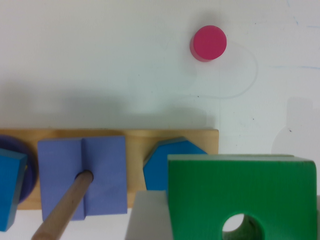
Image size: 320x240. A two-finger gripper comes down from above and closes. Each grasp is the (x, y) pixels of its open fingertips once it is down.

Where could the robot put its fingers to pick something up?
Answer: [[190, 24], [221, 66]]

